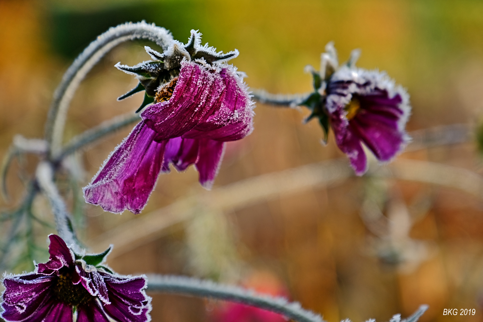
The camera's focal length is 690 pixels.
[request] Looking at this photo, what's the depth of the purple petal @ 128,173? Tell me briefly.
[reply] 0.171 metres, roughly.
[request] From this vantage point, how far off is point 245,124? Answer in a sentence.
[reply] It's roughly 0.171 metres from the lens.
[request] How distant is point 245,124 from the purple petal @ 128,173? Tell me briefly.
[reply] Just about 0.032 metres.
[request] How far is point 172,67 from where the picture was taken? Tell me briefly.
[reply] Maybe 0.178 metres.
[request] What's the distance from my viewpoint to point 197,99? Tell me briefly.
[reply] Somewhere near 0.167 metres.
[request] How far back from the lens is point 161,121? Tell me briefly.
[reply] Around 0.165 metres.
